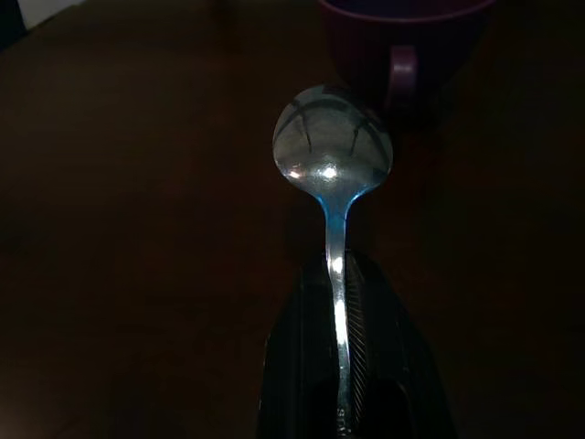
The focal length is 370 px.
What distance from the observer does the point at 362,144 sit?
4.82 inches

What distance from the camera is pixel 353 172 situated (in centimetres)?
11.9

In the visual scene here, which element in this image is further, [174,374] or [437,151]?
[437,151]

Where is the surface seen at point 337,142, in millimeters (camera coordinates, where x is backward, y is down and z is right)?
(-121, -24, 14)

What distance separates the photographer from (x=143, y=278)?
173mm

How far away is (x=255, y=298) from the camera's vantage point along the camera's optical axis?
0.16m

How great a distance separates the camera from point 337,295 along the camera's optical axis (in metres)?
0.10

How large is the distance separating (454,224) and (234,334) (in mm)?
113

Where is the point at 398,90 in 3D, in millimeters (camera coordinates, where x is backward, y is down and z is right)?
(-175, -59, 50)

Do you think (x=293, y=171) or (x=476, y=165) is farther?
(x=476, y=165)

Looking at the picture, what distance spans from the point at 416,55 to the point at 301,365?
0.16 metres

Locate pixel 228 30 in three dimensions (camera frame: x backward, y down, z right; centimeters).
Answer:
(-35.3, -17.6, -6.1)

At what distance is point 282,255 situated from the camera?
174 millimetres

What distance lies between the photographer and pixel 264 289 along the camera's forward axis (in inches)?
6.45

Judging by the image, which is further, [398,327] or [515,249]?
[515,249]

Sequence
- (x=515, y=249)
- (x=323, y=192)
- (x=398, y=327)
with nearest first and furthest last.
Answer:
1. (x=398, y=327)
2. (x=323, y=192)
3. (x=515, y=249)

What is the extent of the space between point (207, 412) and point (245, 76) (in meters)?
0.24

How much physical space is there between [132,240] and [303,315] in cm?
14.0

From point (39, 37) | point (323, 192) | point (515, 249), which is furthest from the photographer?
point (39, 37)

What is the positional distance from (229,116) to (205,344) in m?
0.16

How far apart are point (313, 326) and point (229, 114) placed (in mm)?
208

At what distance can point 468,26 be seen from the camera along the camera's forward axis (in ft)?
0.55

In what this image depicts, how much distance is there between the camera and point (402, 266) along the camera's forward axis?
0.537 ft
